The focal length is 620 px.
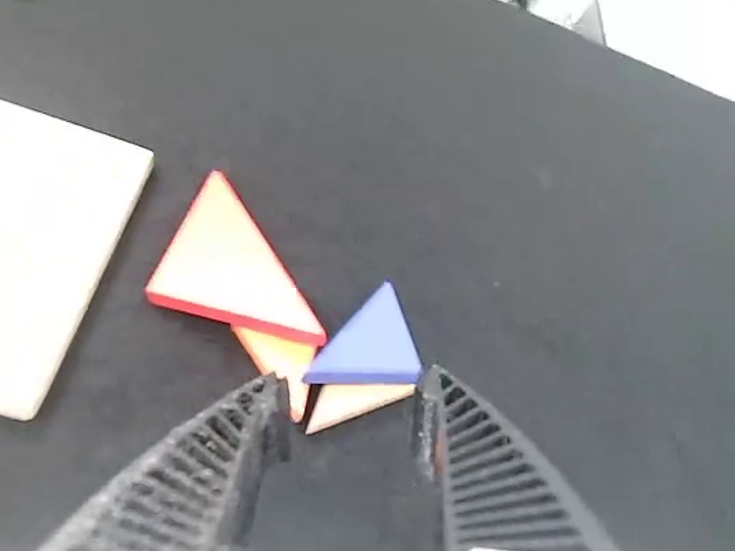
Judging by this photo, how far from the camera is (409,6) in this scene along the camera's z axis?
36.1 centimetres

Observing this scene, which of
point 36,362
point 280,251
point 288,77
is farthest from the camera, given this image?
point 288,77

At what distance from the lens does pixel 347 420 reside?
22.8 centimetres

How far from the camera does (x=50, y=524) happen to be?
0.181m

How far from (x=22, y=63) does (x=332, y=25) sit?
15.4 cm

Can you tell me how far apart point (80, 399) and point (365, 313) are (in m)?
0.105

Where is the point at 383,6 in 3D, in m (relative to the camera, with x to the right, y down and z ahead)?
(0.009, -0.152, 0.354)

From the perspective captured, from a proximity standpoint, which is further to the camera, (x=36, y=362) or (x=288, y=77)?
(x=288, y=77)

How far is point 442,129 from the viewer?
12.64 inches

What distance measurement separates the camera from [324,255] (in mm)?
260

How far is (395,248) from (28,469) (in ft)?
0.533

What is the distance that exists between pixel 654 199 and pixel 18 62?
319mm

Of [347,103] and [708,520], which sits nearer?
[708,520]

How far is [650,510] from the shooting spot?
9.93 inches

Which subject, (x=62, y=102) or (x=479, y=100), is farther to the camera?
(x=479, y=100)

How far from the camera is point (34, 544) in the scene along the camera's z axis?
17.8 cm

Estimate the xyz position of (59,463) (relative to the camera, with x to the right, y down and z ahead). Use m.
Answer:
(-0.096, 0.059, 0.190)

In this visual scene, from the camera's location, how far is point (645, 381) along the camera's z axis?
28.3 cm

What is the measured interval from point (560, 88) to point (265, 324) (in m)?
0.243

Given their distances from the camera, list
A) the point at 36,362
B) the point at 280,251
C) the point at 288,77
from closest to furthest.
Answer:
the point at 36,362, the point at 280,251, the point at 288,77

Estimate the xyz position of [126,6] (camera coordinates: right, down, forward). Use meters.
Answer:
(-0.115, -0.128, 0.293)

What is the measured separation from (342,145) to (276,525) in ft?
0.560

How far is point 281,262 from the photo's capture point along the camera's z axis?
0.252m
